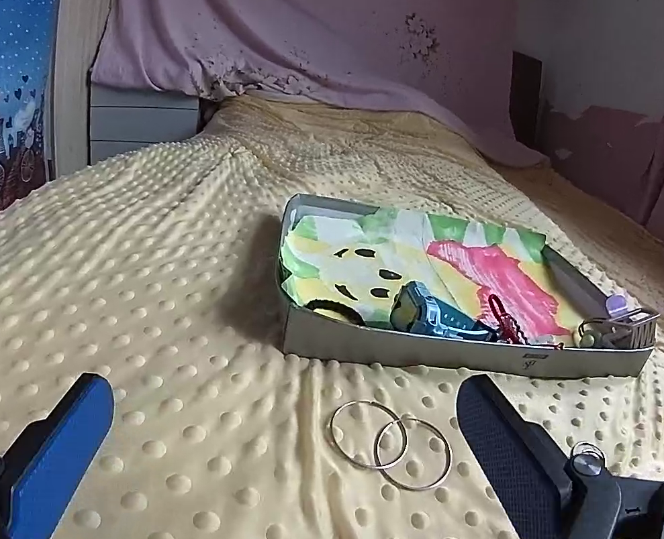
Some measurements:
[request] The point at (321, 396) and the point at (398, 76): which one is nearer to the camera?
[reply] The point at (321, 396)
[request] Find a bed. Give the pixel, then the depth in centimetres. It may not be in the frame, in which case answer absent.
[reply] (172, 302), 27.1 cm
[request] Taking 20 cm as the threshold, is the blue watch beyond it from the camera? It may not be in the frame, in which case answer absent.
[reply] Yes
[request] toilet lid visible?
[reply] No
